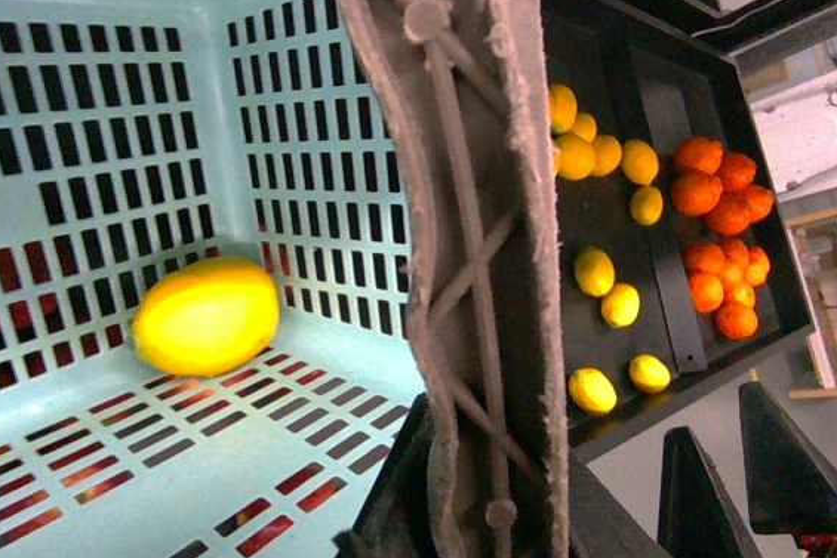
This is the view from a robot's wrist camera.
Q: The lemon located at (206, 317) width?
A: 3.1 inches
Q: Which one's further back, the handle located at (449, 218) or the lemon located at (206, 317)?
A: the lemon
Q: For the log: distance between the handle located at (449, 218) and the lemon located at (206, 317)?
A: 10.1 inches
